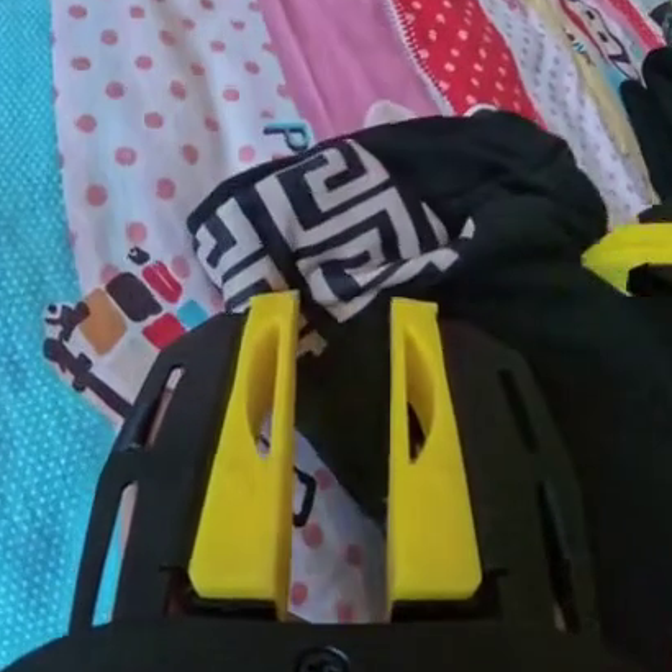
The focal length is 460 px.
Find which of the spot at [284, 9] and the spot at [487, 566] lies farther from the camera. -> spot at [284, 9]
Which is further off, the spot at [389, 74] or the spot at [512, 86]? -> spot at [512, 86]
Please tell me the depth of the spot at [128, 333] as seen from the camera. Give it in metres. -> 0.139
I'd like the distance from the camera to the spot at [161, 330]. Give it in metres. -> 0.145
